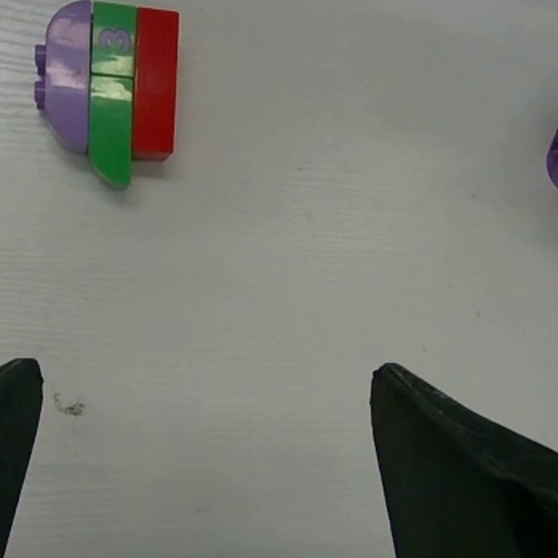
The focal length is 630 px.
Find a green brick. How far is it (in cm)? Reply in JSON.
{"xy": [114, 21], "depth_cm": 27.1}
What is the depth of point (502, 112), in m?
0.35
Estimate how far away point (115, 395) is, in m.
0.32
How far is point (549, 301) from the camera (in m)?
0.37
